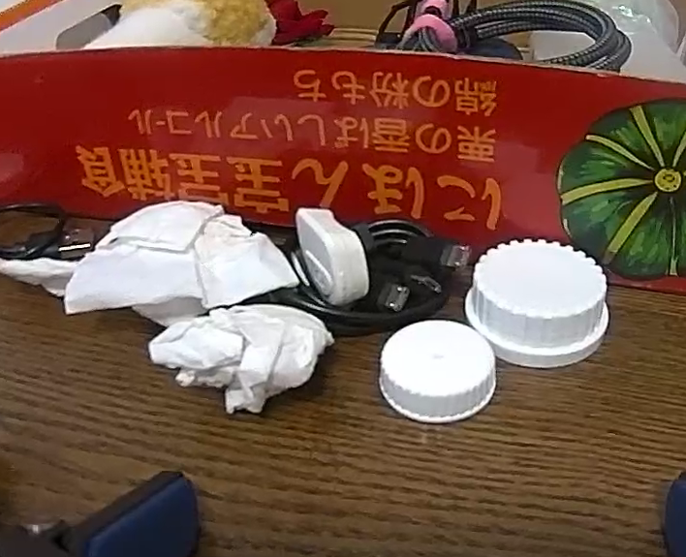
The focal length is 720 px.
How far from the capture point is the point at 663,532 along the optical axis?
0.143 meters

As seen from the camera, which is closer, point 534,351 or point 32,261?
point 534,351

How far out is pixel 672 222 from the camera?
0.633ft

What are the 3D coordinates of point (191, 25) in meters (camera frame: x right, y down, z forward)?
(-0.069, -0.111, 0.299)

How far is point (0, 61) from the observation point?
0.237 meters

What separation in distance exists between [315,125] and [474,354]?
84mm

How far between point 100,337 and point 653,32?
10.90 inches

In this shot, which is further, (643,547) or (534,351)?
(534,351)

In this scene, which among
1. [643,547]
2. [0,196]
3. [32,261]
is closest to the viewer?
[643,547]

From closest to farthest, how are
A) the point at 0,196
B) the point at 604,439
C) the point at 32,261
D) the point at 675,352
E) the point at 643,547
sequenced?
the point at 643,547 < the point at 604,439 < the point at 675,352 < the point at 32,261 < the point at 0,196

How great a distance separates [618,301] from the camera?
0.208 metres

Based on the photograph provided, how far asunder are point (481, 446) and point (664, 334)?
0.070 metres

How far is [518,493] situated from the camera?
15.7cm

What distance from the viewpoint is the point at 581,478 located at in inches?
6.23

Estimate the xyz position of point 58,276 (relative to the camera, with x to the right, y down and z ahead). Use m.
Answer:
(-0.092, -0.001, 0.220)

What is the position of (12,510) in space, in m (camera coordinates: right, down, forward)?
(-0.085, 0.057, 0.162)

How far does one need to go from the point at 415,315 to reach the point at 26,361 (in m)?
0.121

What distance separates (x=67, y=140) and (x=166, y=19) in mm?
81

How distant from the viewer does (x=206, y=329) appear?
175 millimetres

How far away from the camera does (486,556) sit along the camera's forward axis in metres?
0.144

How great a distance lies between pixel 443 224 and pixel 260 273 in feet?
0.196

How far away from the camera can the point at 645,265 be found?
205 mm

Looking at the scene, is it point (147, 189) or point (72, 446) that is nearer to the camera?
point (72, 446)
